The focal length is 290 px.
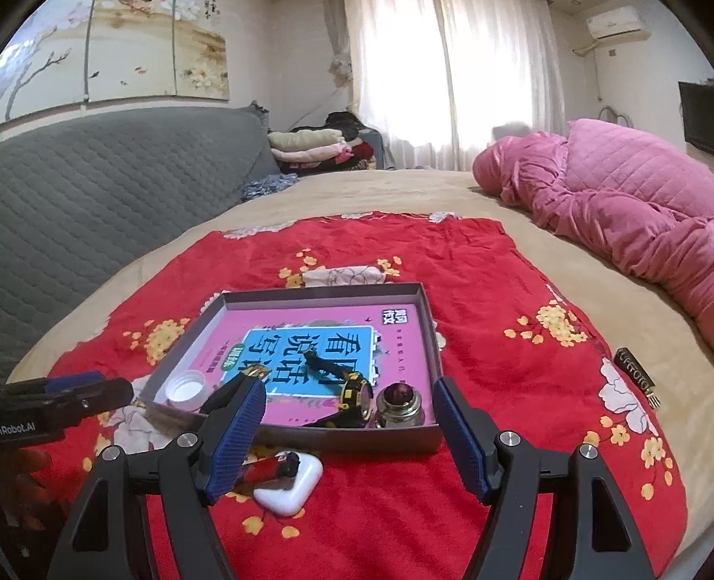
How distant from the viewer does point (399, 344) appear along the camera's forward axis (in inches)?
12.72

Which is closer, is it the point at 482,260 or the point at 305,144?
the point at 482,260

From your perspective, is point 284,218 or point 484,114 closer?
point 284,218

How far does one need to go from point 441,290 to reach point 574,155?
751 millimetres

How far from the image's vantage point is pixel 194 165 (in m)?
1.045

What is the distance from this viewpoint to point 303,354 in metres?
0.322

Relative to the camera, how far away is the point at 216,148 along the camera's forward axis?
3.949 ft

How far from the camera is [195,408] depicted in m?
0.249

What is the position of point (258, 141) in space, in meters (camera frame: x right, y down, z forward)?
(-0.623, -0.958, 1.598)

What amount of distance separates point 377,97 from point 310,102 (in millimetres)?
654

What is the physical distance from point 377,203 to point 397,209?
11.2cm

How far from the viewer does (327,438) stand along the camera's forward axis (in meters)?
0.204

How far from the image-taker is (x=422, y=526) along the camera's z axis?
0.148 m

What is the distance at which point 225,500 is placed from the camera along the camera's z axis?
17.3 cm

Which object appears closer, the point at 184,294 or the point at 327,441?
the point at 327,441

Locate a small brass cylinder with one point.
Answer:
[400, 403]

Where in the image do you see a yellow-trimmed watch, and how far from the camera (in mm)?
(354, 396), 213 mm

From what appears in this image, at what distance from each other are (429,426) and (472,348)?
0.139m

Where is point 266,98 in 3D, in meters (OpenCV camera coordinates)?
(-0.796, -1.745, 2.104)

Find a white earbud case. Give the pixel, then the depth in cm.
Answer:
(289,487), 17.5 cm
